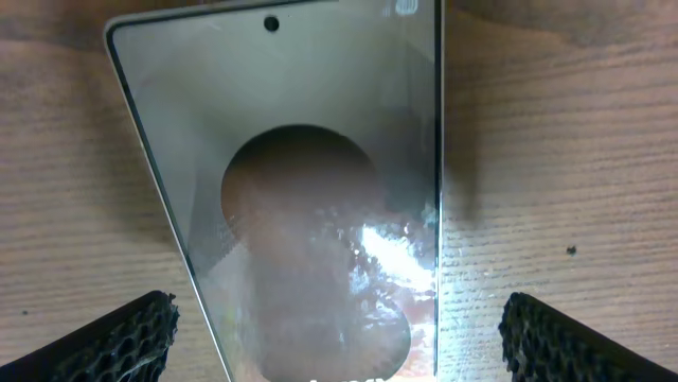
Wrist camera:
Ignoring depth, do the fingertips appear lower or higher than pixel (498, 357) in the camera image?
higher
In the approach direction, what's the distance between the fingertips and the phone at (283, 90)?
0.014 metres
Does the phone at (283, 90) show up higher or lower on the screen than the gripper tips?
higher
